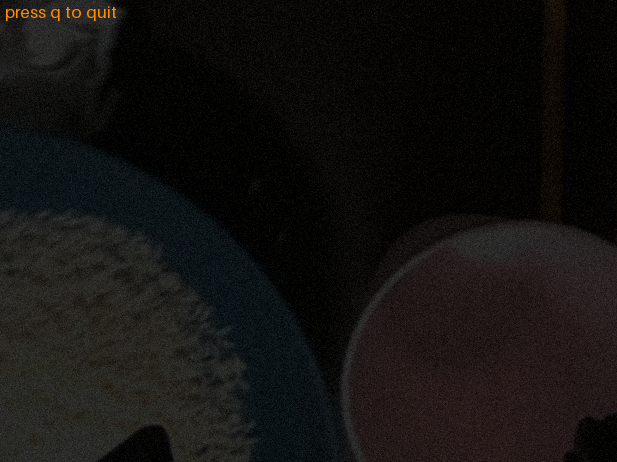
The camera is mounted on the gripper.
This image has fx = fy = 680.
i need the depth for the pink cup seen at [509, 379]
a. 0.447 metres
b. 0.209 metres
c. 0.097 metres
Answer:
b
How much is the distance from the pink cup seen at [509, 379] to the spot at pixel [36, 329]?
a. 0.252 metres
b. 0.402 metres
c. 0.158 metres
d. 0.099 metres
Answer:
c
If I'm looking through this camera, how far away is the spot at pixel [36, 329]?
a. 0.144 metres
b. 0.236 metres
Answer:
b
